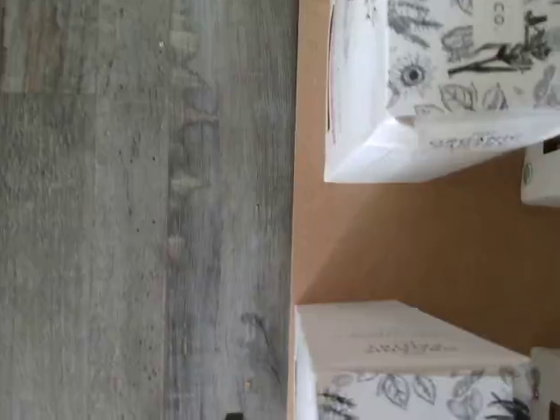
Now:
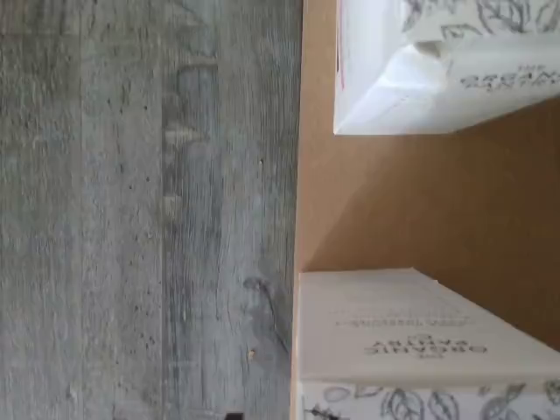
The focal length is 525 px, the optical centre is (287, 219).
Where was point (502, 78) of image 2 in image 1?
[461, 141]
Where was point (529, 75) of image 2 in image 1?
[481, 139]
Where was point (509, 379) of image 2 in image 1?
[473, 367]
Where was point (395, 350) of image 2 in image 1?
[386, 350]
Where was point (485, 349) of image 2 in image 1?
[455, 348]
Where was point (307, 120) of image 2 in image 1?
[301, 169]
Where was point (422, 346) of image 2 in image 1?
[406, 347]
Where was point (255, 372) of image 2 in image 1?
[250, 402]
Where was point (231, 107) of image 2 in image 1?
[230, 157]
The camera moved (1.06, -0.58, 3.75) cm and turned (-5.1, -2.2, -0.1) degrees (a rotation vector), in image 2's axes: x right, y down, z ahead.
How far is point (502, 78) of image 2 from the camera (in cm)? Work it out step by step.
In image 1: (461, 141)
Lens distortion: small
Without the rotation = (461, 141) rotated by (5.1, 2.2, 0.1) degrees = (487, 91)
Disparity in x = 487 - 502 = -15 px
Pixels from centre = 487 - 287 = 200 px
Depth = (focal length * move right - pixels from centre * move ahead) / disparity = (525 * 1.06 - 200 * 3.75) / (-15) = (556.5 - 750) / (-15) = -193.5 / (-15) = 12.9 cm
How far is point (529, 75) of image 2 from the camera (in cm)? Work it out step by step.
In image 1: (481, 139)
Lens distortion: small
Without the rotation = (481, 139) rotated by (5.1, 2.2, 0.1) degrees = (508, 89)
Disparity in x = 508 - 529 = -21 px
Pixels from centre = 508 - 287 = 221 px
Depth = (focal length * move right - pixels from centre * move ahead) / disparity = (525 * 1.06 - 221 * 3.75) / (-21) = (556.5 - 828.75) / (-21) = -272.25 / (-21) = 13.0 cm
